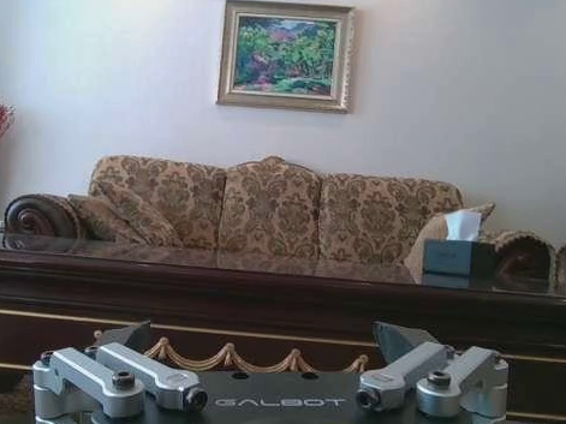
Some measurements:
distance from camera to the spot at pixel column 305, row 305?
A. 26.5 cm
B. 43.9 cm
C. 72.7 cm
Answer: C.
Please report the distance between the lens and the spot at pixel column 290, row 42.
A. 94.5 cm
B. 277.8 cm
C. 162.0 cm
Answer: B.
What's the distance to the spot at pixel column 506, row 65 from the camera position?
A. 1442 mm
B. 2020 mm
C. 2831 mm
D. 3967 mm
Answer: C.
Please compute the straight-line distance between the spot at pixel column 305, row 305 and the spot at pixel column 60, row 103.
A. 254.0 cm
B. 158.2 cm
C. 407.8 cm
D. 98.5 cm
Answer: A.
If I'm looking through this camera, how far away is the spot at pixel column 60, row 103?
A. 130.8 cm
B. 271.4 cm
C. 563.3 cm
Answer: B.
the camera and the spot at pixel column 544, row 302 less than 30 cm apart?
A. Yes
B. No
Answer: B.
